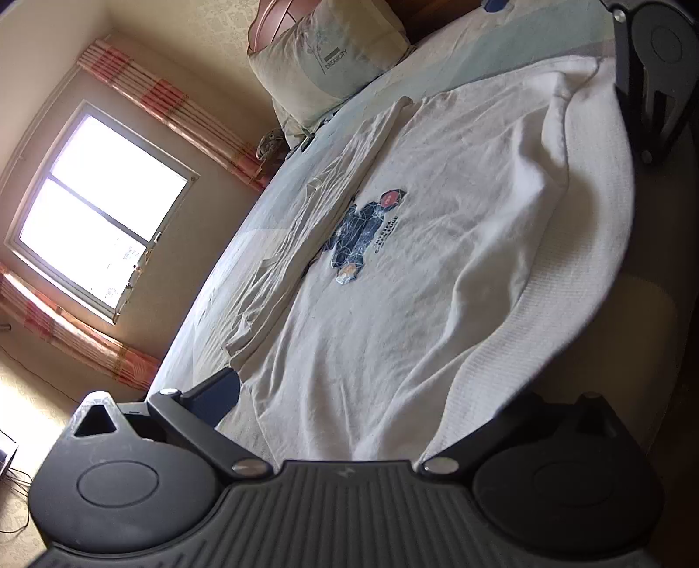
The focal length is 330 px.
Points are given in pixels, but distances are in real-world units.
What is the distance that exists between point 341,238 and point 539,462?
30.3 cm

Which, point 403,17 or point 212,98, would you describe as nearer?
point 403,17

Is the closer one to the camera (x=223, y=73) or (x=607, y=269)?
(x=607, y=269)

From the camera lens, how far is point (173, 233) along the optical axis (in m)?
2.292

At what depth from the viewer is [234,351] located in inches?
15.26

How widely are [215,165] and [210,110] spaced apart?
47.7 centimetres

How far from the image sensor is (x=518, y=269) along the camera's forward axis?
131 millimetres

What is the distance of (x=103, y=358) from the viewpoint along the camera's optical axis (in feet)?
6.622

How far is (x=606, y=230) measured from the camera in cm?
9.9

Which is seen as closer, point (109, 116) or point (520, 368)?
point (520, 368)

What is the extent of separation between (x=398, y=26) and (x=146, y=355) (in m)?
2.662

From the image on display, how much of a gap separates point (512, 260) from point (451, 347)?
49 millimetres

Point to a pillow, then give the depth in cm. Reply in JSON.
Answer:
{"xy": [327, 57], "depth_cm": 78.6}

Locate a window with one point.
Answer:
(96, 209)

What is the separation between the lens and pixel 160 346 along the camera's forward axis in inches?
93.06

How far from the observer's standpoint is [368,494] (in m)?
0.053

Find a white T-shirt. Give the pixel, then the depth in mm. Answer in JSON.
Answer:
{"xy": [415, 306], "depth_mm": 195}

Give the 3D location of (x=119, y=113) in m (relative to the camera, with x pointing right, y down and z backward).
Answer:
(-1.869, -1.499, -1.887)

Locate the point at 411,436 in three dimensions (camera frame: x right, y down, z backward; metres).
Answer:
(0.030, 0.064, -0.137)

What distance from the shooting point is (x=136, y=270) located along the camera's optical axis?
224.0cm

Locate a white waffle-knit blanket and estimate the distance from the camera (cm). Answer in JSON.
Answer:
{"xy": [580, 271], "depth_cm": 10.4}

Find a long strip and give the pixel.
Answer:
(306,218)
